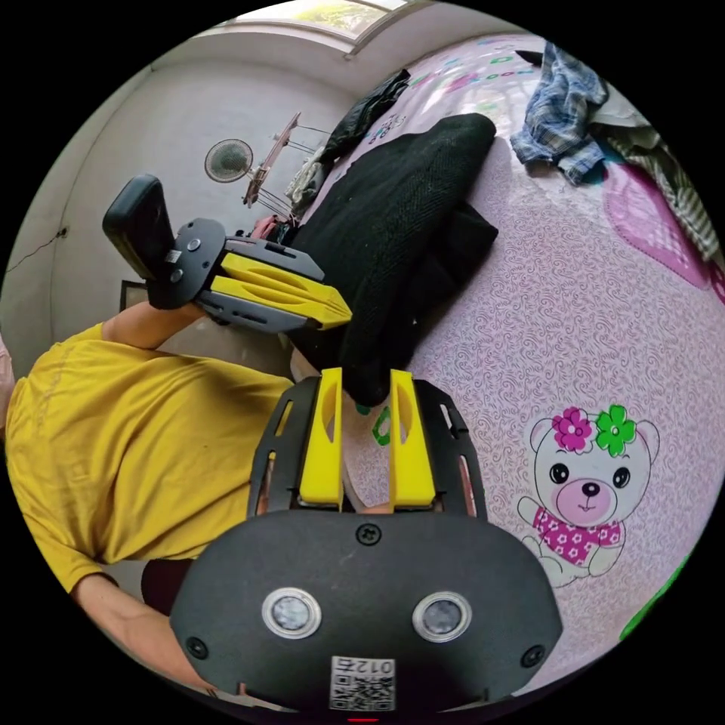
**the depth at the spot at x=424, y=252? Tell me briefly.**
The depth of the spot at x=424, y=252 is 0.185 m.

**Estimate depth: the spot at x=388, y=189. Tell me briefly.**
The spot at x=388, y=189 lies at roughly 0.201 m from the camera.

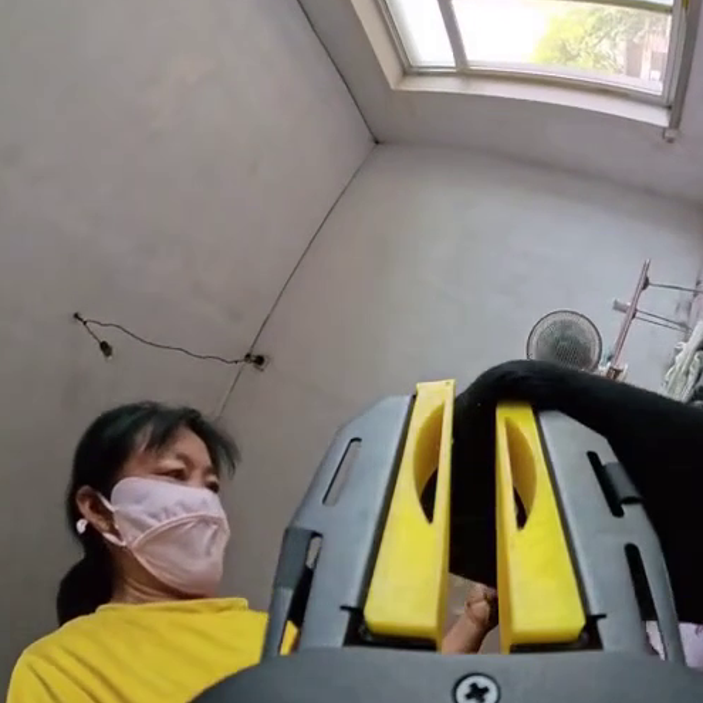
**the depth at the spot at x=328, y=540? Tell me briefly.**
The depth of the spot at x=328, y=540 is 0.072 m.

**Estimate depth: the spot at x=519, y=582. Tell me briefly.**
The spot at x=519, y=582 lies at roughly 0.057 m from the camera.

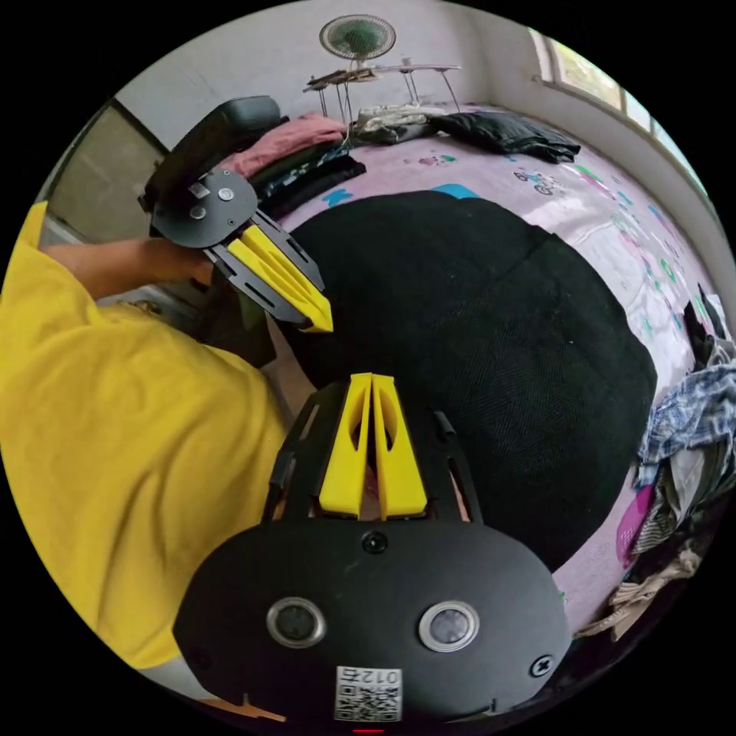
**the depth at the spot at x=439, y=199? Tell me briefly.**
The depth of the spot at x=439, y=199 is 0.397 m.

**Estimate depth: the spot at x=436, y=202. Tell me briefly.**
The spot at x=436, y=202 lies at roughly 0.384 m from the camera.

